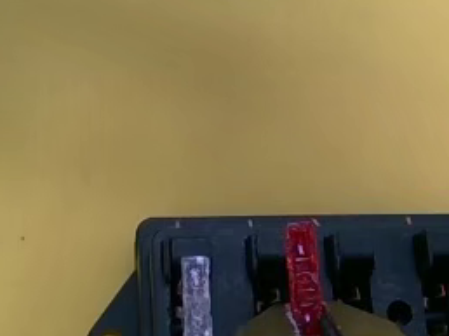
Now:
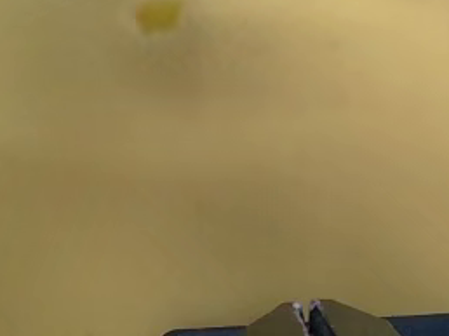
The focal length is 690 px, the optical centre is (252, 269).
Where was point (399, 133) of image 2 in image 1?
[414, 59]
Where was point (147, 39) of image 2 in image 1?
out of view
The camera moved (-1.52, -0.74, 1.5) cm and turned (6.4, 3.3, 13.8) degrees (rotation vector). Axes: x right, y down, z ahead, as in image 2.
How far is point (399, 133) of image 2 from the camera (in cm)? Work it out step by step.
In image 1: (414, 59)
Lens distortion: small
With the camera's turn undone = (414, 59) rotated by (-6.4, -3.3, -13.8) degrees = (325, 115)
Shift in x = 325 - 399 = -74 px
Pixels from centre = 325 - 252 = 73 px
Depth = (focal length * move right - pixels from centre * move ahead) / shift = (690 * (-1.52) - 73 * 1.5) / (-74) = (-1048.8 - 109.5) / (-74) = -1158.3 / (-74) = 15.7 cm
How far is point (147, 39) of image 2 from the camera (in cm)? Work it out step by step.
In image 1: out of view, so can't triangulate
Depth ~ 15.8 cm
